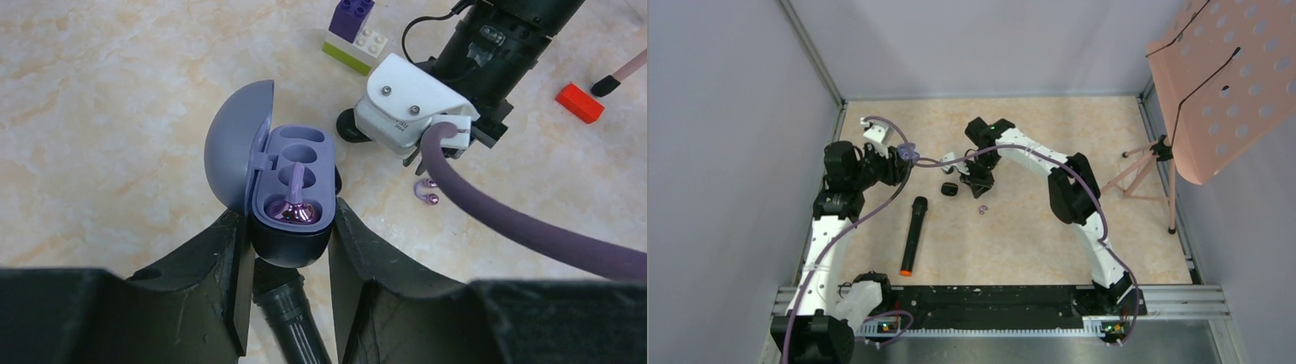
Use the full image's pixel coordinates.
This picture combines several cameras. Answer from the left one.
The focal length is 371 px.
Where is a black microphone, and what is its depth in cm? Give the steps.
Pixel: (289, 317)
Endpoints: (265, 320), (309, 305)
Apparent size = √((309 - 265)² + (320 - 305)²) = 46 px
Real size ≈ 4.0 cm
Distance from the camera = focal length · real size / apparent size = 371 · 4.0 / 46 = 32.3 cm
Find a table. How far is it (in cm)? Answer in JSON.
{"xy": [50, 82], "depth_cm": 40.4}
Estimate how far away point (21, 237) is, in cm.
34.8
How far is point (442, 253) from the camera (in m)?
0.386
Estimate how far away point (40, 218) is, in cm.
35.6
